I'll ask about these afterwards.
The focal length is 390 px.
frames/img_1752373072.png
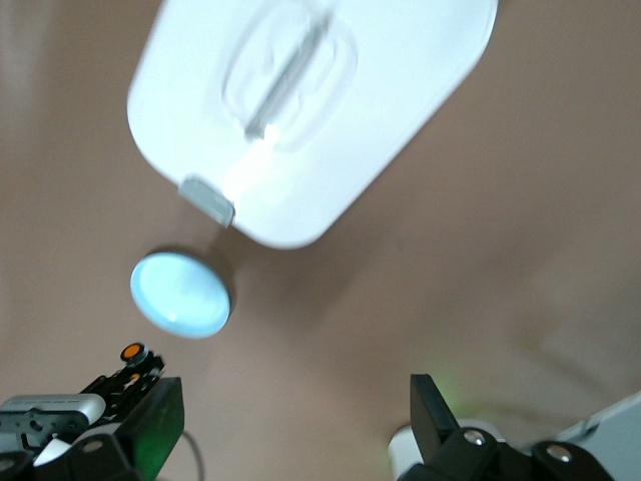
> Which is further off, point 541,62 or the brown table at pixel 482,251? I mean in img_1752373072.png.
I'd go with the brown table at pixel 482,251.
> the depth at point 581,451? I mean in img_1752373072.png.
The camera is 0.095 m from point 581,451.
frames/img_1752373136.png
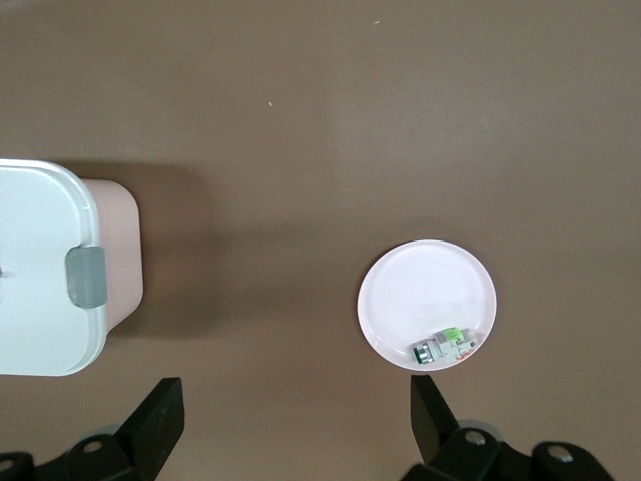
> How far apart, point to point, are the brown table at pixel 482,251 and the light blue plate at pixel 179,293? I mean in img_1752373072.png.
Just about 0.523 m.
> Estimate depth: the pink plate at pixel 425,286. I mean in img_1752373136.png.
Maybe 0.530 m.
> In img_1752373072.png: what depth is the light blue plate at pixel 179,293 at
I'd say 0.709 m.
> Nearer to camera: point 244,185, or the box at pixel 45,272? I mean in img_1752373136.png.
The box at pixel 45,272, it seems.
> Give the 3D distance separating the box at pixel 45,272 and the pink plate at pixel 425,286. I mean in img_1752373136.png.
Approximately 0.452 m.
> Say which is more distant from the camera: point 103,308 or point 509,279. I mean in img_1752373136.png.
Point 509,279 is farther.
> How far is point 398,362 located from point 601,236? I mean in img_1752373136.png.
That's roughly 0.316 m.
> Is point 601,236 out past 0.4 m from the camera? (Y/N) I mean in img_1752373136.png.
Y
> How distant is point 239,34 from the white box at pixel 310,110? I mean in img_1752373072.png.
About 0.087 m, straight-line.
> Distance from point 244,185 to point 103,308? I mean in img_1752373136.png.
Roughly 0.228 m in a straight line.
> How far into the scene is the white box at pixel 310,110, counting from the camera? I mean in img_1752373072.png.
The depth is 0.355 m.
